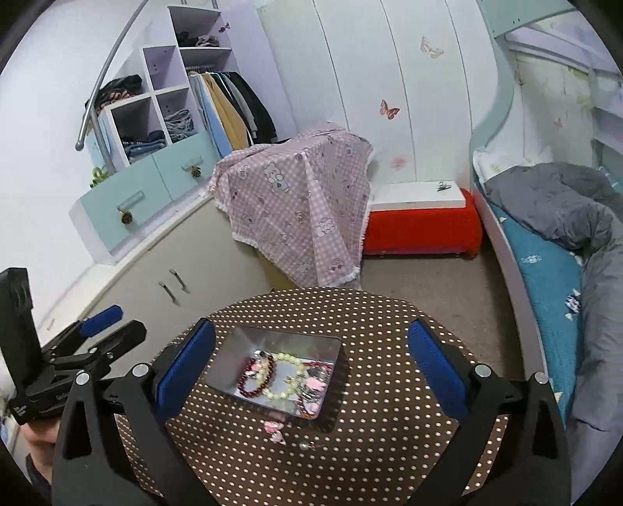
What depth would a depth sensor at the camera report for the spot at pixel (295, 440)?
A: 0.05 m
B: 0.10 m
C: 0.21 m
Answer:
C
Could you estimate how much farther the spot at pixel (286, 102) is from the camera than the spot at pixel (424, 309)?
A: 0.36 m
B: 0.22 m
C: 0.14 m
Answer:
B
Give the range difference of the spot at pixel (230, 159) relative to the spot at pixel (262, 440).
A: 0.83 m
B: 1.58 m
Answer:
A
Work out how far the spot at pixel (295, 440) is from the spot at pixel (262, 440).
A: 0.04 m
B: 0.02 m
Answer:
A
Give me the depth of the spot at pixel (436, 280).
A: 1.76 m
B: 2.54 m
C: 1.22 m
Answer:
C
